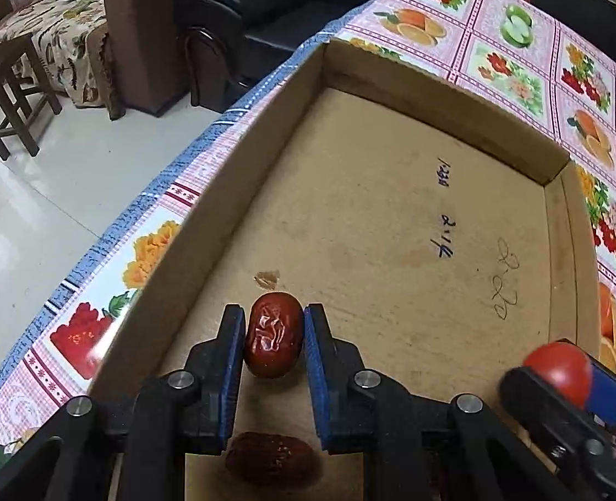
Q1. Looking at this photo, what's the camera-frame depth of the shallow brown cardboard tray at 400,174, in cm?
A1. 19.6 cm

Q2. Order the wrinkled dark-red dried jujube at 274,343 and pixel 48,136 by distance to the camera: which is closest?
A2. the wrinkled dark-red dried jujube at 274,343

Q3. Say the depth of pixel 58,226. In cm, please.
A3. 99.7 cm

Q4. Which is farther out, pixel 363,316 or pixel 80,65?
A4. pixel 80,65

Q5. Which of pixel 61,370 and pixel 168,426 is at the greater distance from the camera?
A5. pixel 61,370

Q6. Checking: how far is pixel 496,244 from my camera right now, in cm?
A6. 18.3 cm

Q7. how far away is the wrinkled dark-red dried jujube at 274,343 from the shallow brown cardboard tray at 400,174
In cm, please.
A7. 13.1 cm

